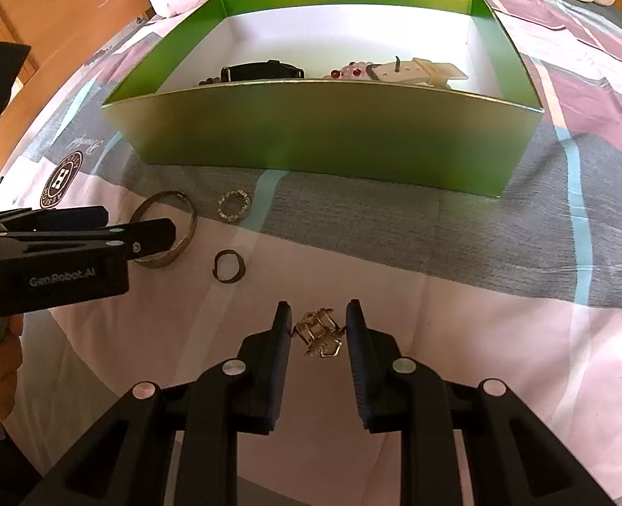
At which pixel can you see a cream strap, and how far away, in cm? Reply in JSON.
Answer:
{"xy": [420, 71], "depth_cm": 13.1}

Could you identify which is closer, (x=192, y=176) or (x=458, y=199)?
(x=458, y=199)

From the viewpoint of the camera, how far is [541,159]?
15.7 cm

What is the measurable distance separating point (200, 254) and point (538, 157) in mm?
237

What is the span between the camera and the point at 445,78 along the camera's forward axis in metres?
0.13

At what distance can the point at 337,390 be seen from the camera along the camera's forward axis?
5.13 inches

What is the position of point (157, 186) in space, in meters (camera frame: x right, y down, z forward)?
(-0.118, -0.049, 0.204)

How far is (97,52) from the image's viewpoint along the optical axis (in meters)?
0.39

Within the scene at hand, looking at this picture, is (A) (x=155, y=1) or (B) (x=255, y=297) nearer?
(B) (x=255, y=297)

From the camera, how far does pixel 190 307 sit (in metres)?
0.16

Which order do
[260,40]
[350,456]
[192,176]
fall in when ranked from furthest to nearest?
[260,40], [192,176], [350,456]

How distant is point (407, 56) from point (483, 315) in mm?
229

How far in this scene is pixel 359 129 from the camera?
0.14 meters

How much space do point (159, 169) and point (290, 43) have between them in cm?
19.0

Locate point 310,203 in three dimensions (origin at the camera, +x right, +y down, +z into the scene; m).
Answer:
(0.000, -0.029, 0.173)

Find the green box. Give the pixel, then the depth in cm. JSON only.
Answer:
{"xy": [323, 140], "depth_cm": 15.1}

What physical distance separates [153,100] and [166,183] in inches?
2.83

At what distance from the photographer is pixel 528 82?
0.331ft

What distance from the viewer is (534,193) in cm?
14.9
